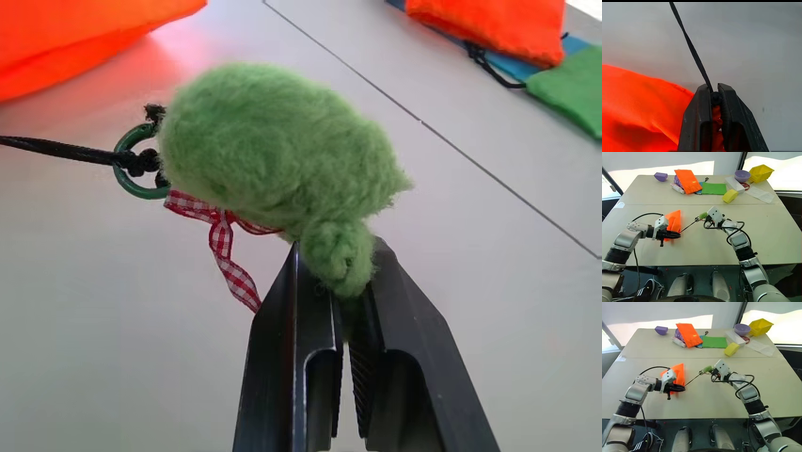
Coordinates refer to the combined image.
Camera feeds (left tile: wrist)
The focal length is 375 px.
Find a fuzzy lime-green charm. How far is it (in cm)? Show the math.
Pixel: (273, 147)
Edge pixels: (249, 221), (335, 92)
Size in the image = sqrt((335 - 249)**2 + (221 - 92)**2) = 155 px
True size ~ 3.0 cm
Depth = focal length * true size / size in the image = 375 * 3.0 / 155 = 7.3 cm
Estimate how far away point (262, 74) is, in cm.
6.8
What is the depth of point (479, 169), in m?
0.22
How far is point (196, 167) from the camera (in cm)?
6.6
